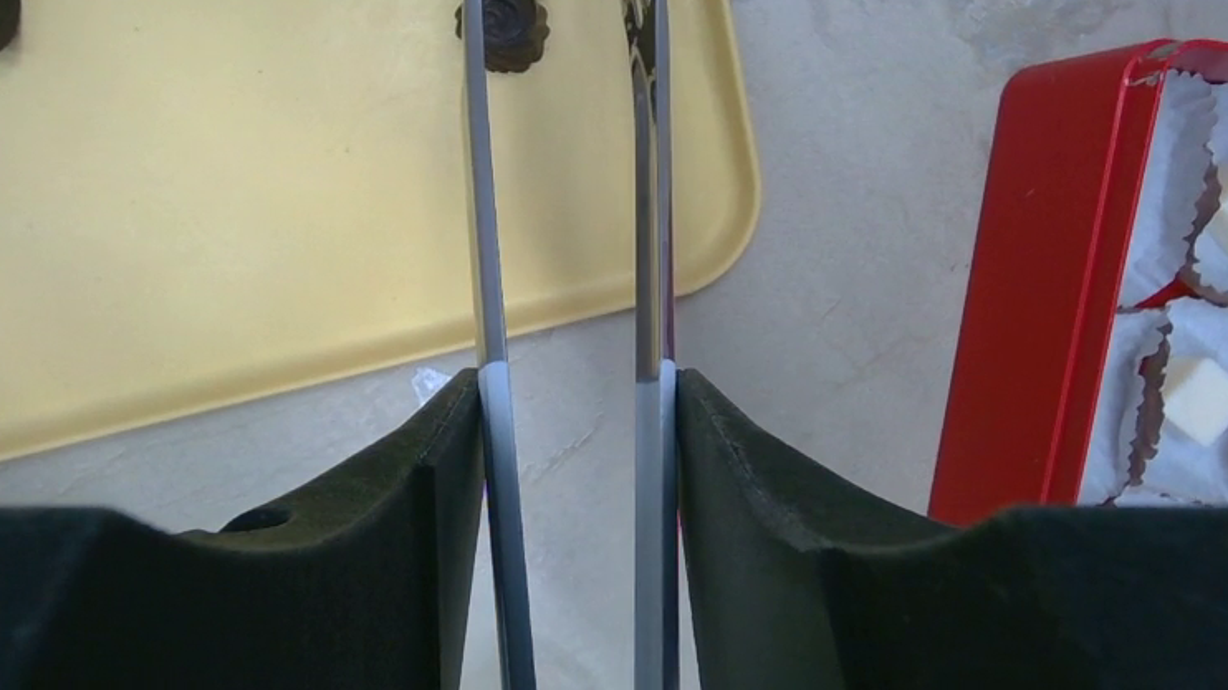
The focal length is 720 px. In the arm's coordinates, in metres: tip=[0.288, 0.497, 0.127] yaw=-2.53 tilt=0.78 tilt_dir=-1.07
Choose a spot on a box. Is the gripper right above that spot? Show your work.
Box: pixel (1031, 280)
Where the gripper would land: (551, 316)
Offset right in the image ≈ 0.158 m
Offset up in the image ≈ 0.013 m
Image right, in the arm's axes = (cos(yaw), sin(yaw)) = (cos(-2.53), sin(-2.53)) = (-0.819, -0.574)
Image up, in the arm's axes = (-sin(yaw), cos(yaw)) = (0.574, -0.819)
Move = offset right · image right + offset up · image up = 0.158 · (-0.819, -0.574) + 0.013 · (0.574, -0.819) = (-0.122, -0.101) m
Goal = tip + move = (0.288, 0.497) + (-0.122, -0.101) = (0.166, 0.396) m
Length of the move = √((-0.122)² + (-0.101)²) = 0.158 m
Lined up (within 0.02 m)? 0.158 ≥ 0.02, so no
